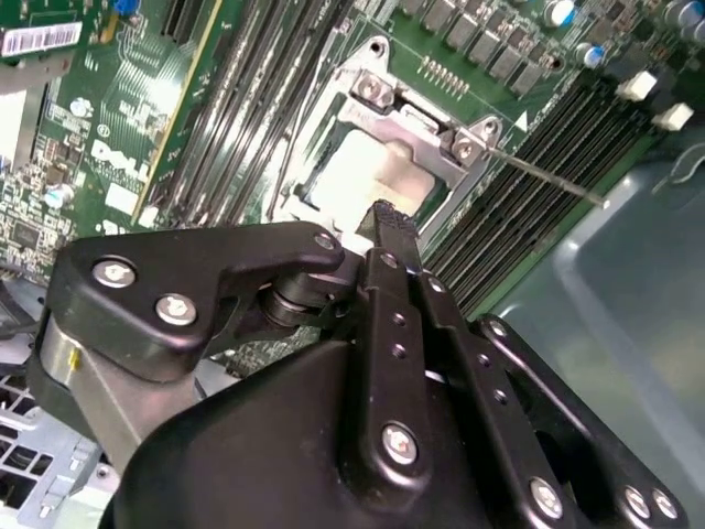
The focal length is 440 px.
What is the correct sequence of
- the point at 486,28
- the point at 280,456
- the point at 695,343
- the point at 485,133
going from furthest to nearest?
the point at 485,133 > the point at 486,28 > the point at 695,343 > the point at 280,456

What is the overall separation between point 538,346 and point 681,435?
0.067 m

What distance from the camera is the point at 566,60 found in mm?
165

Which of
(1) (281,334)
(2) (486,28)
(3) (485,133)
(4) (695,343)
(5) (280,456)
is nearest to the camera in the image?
(5) (280,456)

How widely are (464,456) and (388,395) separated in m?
0.019

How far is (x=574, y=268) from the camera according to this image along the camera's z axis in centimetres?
19.7

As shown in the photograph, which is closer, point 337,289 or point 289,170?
point 337,289

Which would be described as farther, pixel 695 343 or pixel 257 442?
pixel 695 343

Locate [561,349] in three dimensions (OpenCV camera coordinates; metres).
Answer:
(0.086, 0.036, 0.178)

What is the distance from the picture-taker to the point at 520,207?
0.646ft

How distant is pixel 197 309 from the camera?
0.238ft

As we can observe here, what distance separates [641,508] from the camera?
78 millimetres

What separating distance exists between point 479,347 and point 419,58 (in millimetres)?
119

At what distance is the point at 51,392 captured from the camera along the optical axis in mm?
77

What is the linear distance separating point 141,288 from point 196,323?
11 millimetres

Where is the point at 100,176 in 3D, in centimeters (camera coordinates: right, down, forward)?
(-11.3, -3.9, 19.6)

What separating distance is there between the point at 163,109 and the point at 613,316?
19.7cm

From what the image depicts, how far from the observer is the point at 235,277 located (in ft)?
0.290

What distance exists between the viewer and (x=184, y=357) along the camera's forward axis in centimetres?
6.8

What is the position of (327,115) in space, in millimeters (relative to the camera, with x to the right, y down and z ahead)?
(-9, -60, 178)

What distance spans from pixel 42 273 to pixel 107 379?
203 millimetres

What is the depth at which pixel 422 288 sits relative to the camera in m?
0.120

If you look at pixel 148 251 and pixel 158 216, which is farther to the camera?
pixel 158 216
